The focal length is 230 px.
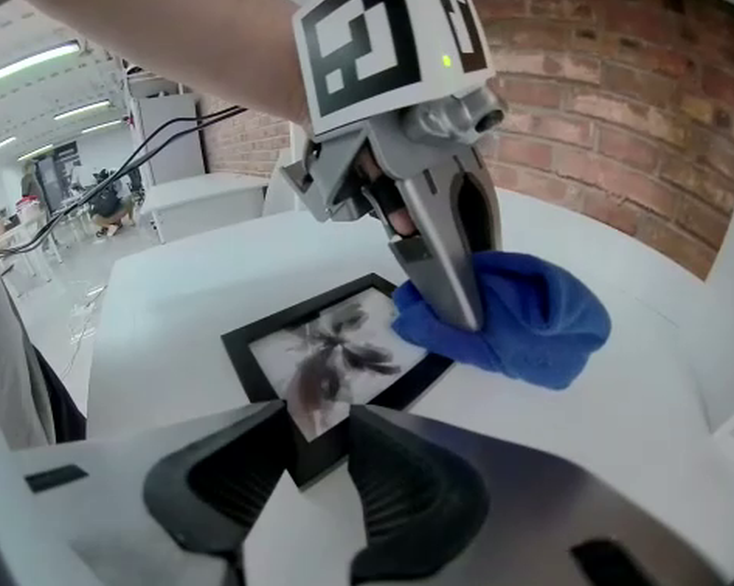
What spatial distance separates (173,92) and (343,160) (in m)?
3.05

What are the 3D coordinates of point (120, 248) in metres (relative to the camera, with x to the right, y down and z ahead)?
(-2.885, -0.522, 1.804)

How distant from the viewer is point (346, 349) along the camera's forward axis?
0.531 ft

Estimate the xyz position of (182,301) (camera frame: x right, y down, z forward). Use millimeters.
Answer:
(-186, 10, 191)

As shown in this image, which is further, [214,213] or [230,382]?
[214,213]

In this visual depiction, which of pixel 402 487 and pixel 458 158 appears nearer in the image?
pixel 402 487

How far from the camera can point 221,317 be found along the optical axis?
7.16 inches

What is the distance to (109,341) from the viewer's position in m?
0.13

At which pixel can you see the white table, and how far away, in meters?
(173, 292), 0.201 meters

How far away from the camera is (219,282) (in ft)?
0.73

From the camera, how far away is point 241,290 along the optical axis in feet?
0.71

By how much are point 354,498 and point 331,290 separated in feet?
0.53

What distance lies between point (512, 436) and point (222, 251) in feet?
1.20

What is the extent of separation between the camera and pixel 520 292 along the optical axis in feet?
0.44

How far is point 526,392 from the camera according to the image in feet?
0.50

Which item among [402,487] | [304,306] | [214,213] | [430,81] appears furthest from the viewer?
[214,213]

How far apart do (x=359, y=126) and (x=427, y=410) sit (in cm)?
16.5

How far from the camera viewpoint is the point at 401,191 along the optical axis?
0.12m
